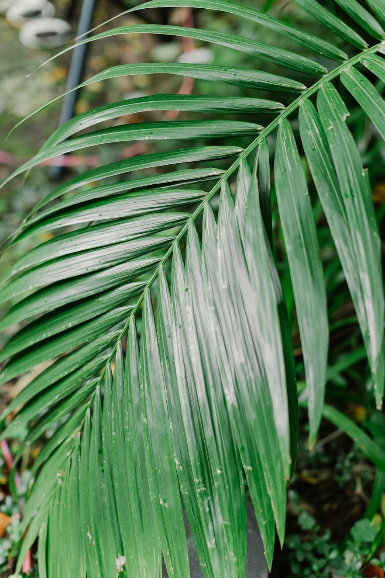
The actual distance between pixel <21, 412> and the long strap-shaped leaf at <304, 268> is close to forty-five centimetres.
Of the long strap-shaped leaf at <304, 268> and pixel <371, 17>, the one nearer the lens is the long strap-shaped leaf at <304, 268>.
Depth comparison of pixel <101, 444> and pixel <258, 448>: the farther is pixel <101, 444>.
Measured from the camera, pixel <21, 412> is eighty-five centimetres away.
